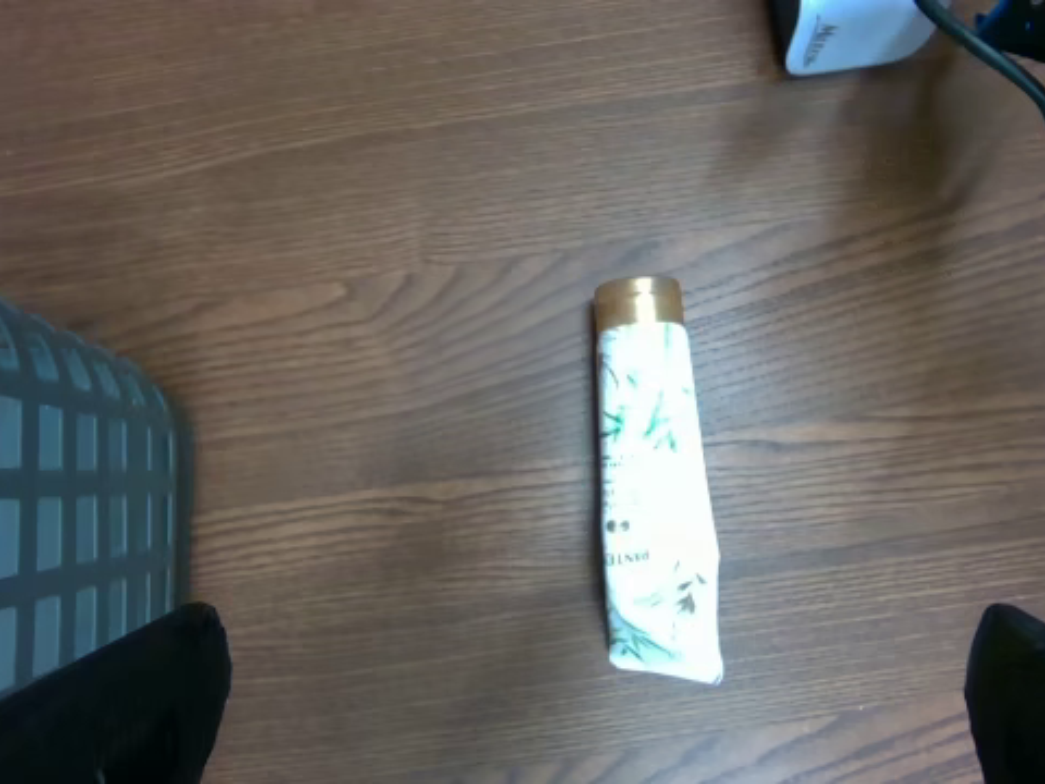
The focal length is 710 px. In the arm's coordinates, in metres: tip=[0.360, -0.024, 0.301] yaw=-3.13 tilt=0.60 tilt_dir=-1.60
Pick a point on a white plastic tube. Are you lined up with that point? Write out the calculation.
White plastic tube: pixel (656, 501)
Spot straight below the gripper: (564, 533)
Gap right in the image ≈ 0.045 m
Gap up in the image ≈ 0.018 m
Image right, in the arm's axes = (cos(yaw), sin(yaw)) = (cos(-3.13), sin(-3.13)) = (-1.000, -0.012)
Image up, in the arm's axes = (-sin(yaw), cos(yaw)) = (0.012, -1.000)
Move = gap right * image right + gap up * image up = 0.045 * (-1.000, -0.012) + 0.018 * (0.012, -1.000) = (-0.045, -0.019) m
New position = tip + move = (0.360, -0.024) + (-0.045, -0.019) = (0.315, -0.043) m
Distance to move = sqrt((-0.045)^2 + (-0.019)^2) = 0.049 m
Lined up (within 0.02 m)? 0.049 >= 0.02, so no
